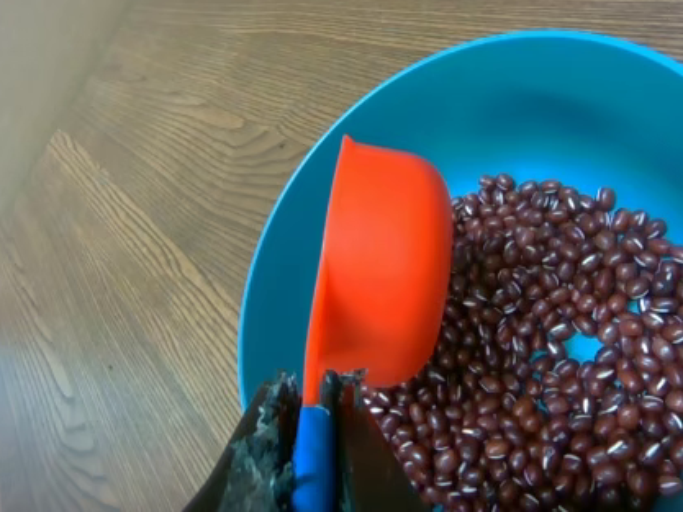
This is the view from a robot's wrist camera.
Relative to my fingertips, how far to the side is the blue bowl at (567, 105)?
Around 0.082 m right.
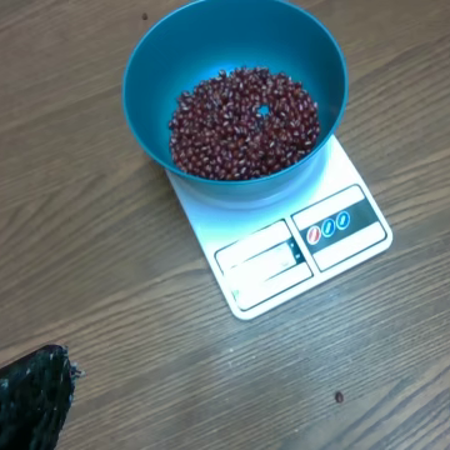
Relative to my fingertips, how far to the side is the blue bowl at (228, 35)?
Around 0.037 m left.
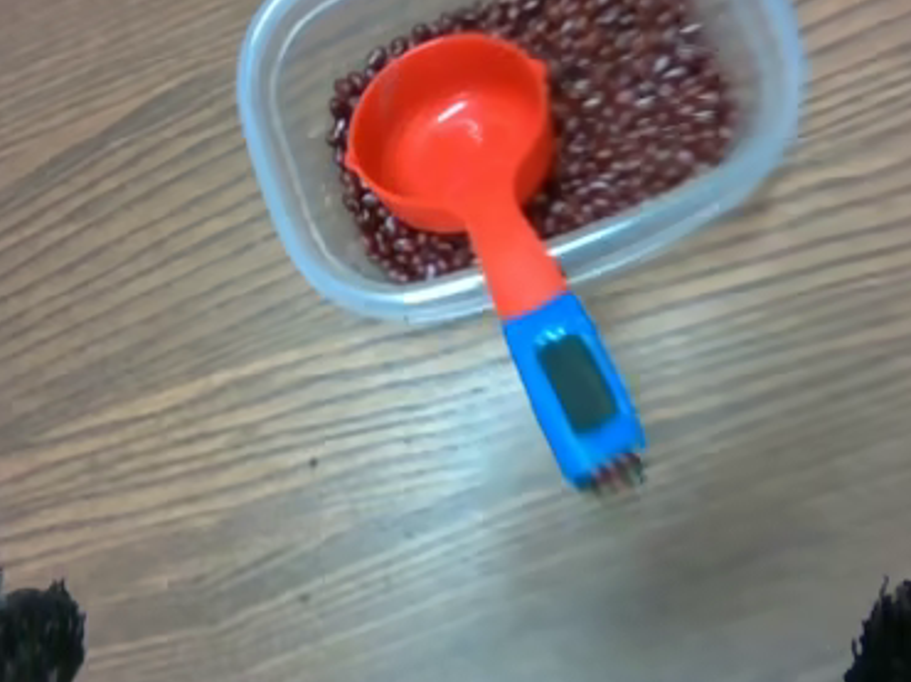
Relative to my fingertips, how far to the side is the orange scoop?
Around 0.010 m left.
